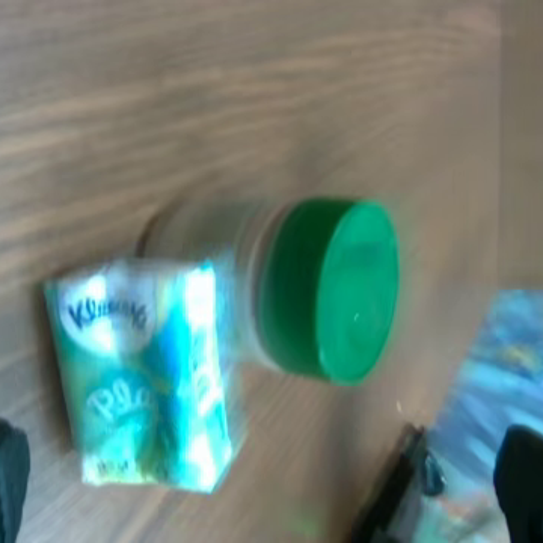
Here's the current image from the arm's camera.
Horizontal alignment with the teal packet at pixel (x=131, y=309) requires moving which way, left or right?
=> My answer: left.
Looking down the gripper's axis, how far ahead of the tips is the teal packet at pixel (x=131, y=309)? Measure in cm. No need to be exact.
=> 6 cm along the approach axis.
